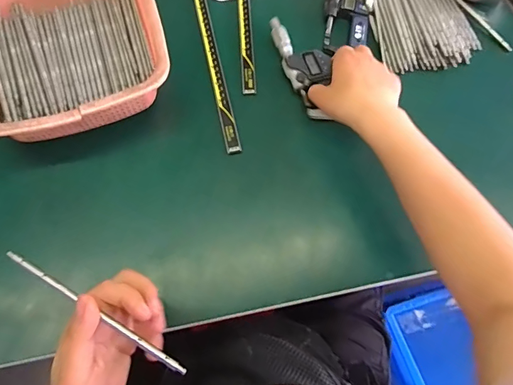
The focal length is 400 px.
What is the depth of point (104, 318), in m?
0.284
